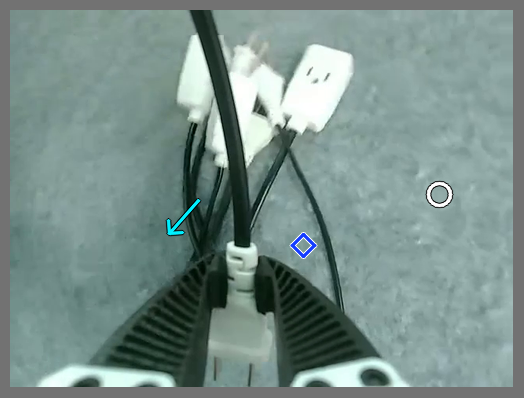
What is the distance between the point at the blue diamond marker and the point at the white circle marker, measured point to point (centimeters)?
~8.2 cm
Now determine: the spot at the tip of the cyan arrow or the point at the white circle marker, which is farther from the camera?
The spot at the tip of the cyan arrow is the farther one.
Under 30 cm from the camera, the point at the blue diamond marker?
yes
